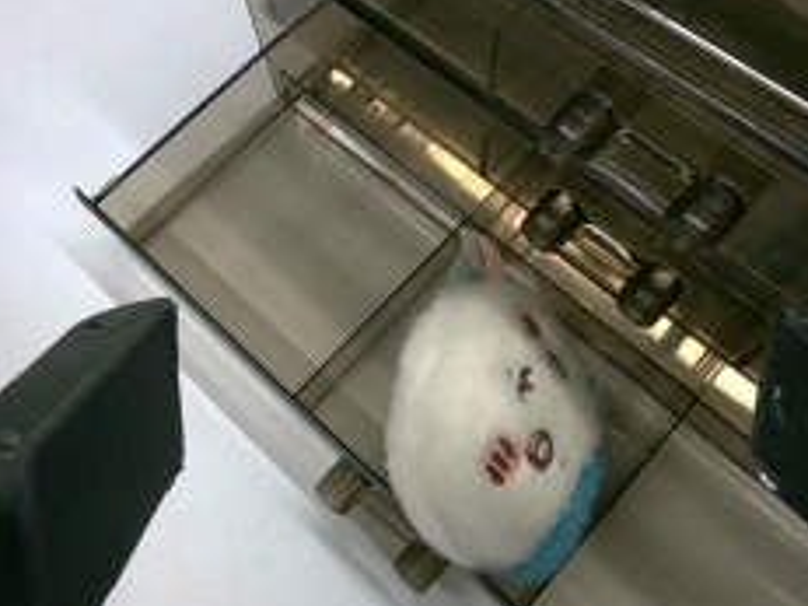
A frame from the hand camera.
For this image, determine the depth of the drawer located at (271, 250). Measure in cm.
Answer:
Around 21.8 cm.
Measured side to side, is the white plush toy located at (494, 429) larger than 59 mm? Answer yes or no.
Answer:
No.
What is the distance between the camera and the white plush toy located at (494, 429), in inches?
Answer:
Around 5.8 in.
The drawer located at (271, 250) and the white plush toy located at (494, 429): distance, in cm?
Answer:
Around 9.8 cm.
